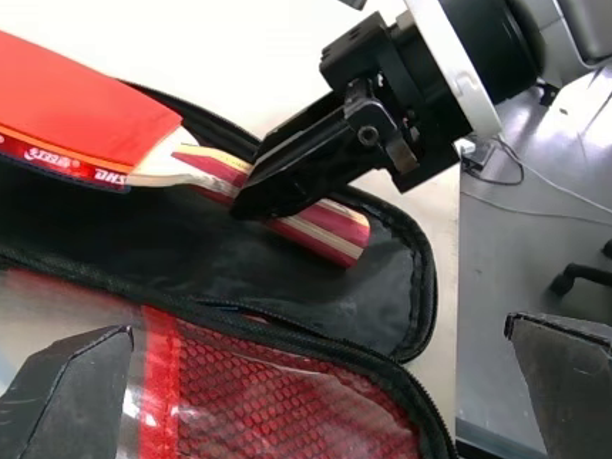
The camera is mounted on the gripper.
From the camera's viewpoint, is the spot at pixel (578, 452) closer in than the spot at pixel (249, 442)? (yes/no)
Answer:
Yes
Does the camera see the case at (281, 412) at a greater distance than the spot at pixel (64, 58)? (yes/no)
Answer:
No
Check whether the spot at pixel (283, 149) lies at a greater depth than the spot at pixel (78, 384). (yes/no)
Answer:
Yes
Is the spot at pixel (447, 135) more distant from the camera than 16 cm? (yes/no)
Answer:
Yes
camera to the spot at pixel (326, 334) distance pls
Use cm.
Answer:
22.2 cm
